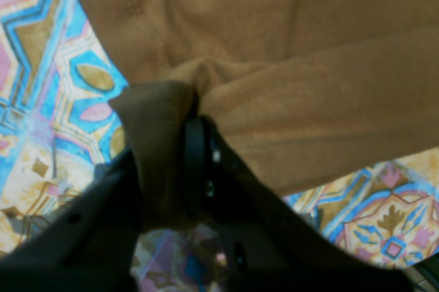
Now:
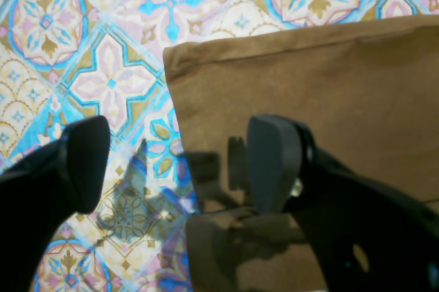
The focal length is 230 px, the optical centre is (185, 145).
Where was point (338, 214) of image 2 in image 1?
on the gripper
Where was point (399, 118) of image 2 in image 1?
out of view
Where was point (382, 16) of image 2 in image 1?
out of view
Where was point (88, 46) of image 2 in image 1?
out of view
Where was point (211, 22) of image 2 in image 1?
out of view
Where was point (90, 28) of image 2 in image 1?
out of view
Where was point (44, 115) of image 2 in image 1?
out of view
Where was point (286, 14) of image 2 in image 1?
out of view
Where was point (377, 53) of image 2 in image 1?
out of view
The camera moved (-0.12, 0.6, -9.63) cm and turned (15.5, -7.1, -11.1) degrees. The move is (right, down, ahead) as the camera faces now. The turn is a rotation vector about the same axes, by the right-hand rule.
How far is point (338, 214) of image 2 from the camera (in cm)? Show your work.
Match in image 1: it moves with the camera, so can't triangulate
Depth by eye ≈ 6.7 cm
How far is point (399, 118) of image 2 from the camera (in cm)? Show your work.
Match in image 1: out of view, so can't triangulate
Depth by eye ≈ 17.9 cm
